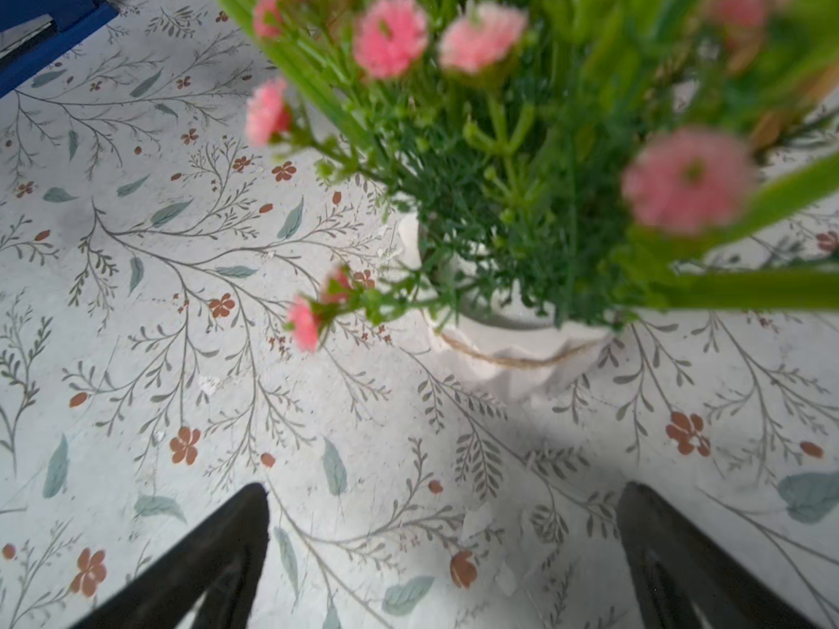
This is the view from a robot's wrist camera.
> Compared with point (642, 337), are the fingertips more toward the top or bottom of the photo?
bottom
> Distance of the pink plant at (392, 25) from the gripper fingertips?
9.8 cm
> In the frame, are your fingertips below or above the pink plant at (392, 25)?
below
